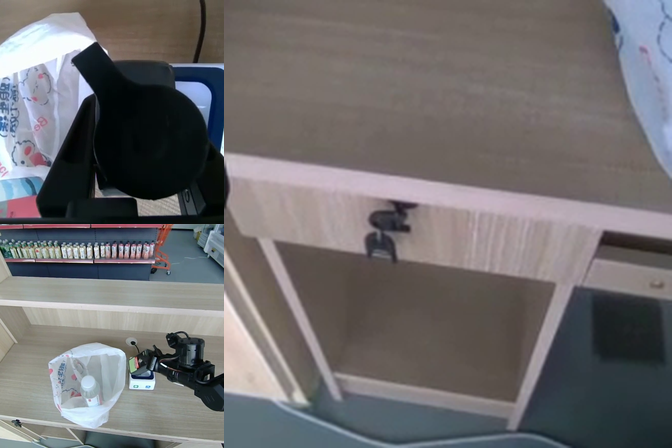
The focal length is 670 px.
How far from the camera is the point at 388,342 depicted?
100.6 centimetres

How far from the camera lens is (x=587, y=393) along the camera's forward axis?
1101mm

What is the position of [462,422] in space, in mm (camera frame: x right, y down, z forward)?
(23, 311, 1070)

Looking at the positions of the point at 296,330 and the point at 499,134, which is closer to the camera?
the point at 499,134

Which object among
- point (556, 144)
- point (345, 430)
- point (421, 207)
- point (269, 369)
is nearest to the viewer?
point (556, 144)

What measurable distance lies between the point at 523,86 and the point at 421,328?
60.3 cm

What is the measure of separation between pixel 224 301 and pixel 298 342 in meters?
0.24

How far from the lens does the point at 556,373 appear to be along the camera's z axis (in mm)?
1117

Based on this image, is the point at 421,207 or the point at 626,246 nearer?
the point at 421,207

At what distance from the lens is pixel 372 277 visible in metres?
1.06

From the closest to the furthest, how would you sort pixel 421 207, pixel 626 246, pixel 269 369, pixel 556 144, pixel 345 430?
1. pixel 556 144
2. pixel 421 207
3. pixel 626 246
4. pixel 269 369
5. pixel 345 430

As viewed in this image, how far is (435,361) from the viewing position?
99.7cm

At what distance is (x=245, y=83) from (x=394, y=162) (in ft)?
0.43

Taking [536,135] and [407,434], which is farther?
[407,434]

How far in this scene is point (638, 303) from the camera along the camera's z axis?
46.70 inches

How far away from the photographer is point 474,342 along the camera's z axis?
1.01m

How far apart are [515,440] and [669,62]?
785 millimetres

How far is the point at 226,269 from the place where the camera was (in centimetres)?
65.9

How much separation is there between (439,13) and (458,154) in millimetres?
139

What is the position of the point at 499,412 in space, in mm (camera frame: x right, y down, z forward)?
(77, 283, 1028)

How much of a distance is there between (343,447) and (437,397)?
0.560ft

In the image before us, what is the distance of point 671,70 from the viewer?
40.1 centimetres

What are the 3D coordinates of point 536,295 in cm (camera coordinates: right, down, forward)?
(10.3, 8.4, 79.7)
